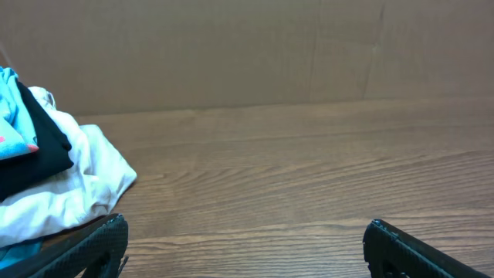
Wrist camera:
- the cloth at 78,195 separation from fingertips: 11.0 in
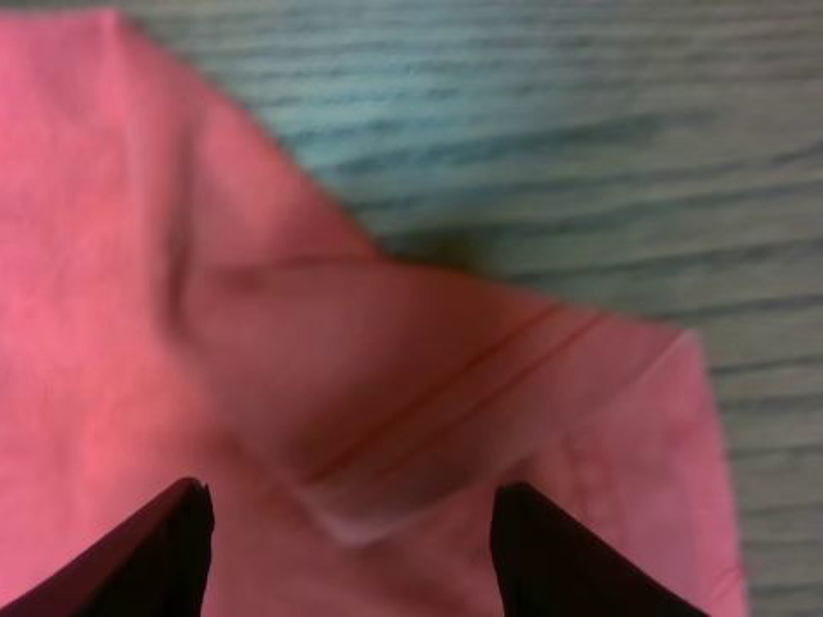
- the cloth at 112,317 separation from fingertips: 2.5 in
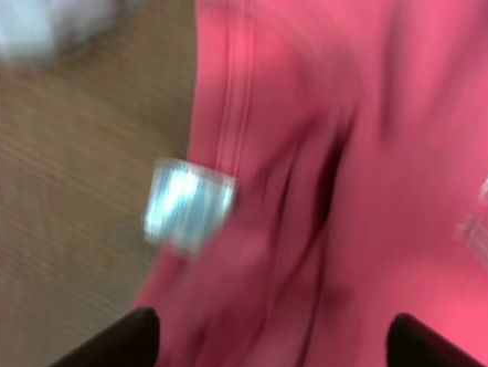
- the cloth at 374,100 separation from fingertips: 4.1 in
